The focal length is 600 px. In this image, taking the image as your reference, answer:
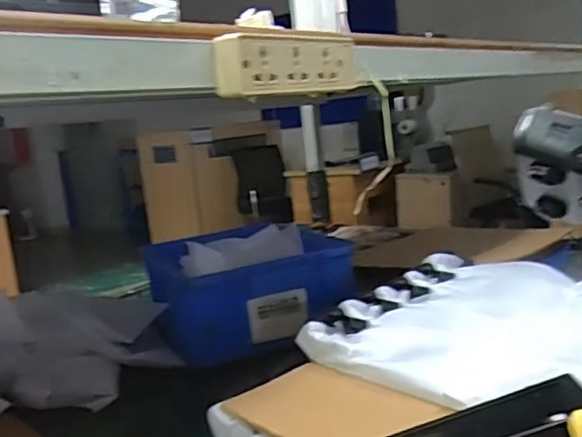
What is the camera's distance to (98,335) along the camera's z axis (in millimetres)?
924

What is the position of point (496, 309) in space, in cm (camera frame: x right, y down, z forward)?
(27.6, 12.2, 81.0)

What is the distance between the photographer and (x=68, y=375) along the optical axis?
0.845 meters

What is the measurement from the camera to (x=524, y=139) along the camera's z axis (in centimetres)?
34.4

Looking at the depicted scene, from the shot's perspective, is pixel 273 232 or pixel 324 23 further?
pixel 273 232

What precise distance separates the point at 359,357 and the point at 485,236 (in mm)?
925

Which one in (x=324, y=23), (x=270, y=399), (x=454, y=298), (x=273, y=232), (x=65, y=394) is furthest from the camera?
(x=273, y=232)

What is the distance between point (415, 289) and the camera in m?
0.925

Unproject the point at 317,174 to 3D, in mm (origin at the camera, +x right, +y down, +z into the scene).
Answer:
(87, -143, 1938)

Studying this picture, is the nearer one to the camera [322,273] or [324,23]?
[322,273]

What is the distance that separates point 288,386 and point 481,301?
33.0cm

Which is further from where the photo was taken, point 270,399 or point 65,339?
point 65,339

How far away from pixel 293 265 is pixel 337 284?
0.285 ft

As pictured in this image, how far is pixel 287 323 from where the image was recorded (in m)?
0.962

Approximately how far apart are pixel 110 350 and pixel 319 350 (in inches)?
13.91

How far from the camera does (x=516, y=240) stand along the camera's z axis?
1459mm

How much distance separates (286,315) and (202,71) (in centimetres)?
53.6

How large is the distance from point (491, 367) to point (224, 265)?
0.552 metres

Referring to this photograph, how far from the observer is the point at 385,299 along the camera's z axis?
87.1 cm

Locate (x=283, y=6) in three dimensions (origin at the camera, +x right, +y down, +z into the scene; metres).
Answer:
(-0.017, -0.461, 1.297)

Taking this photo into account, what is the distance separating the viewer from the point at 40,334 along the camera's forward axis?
88.9cm

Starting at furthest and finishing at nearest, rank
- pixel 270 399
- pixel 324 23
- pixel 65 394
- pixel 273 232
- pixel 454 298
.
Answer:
1. pixel 273 232
2. pixel 324 23
3. pixel 454 298
4. pixel 65 394
5. pixel 270 399

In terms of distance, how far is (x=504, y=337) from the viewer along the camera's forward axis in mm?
711
